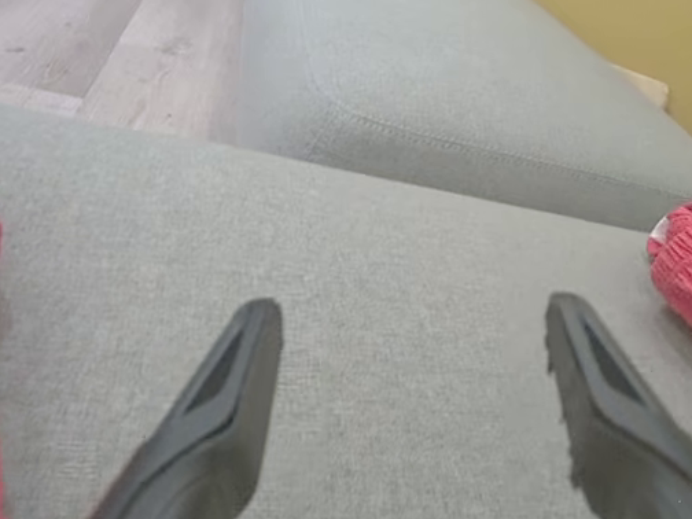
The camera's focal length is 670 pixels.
For this photo, is the spot at pixel (411, 84) or the spot at pixel (527, 501) closer to the camera?

spot at pixel (527, 501)

Which has the larger distance to the camera, the spot at pixel (15, 218) or the spot at pixel (390, 87)?

spot at pixel (390, 87)

Need depth of the spot at pixel (312, 486) from the camera. Give it in cm. Just the number.

20.8

From the camera's point of view, which is nearer: the spot at pixel (295, 262) or the spot at pixel (140, 331)?

spot at pixel (140, 331)

How far is it from the spot at pixel (390, 87) over to the spot at pixel (527, 501)? Give it in cm. Just the number.

49.1

Based on this photo, what's the distance between the spot at pixel (15, 218) and the spot at pixel (295, 262)? Give it in cm. Just the number.

11.5

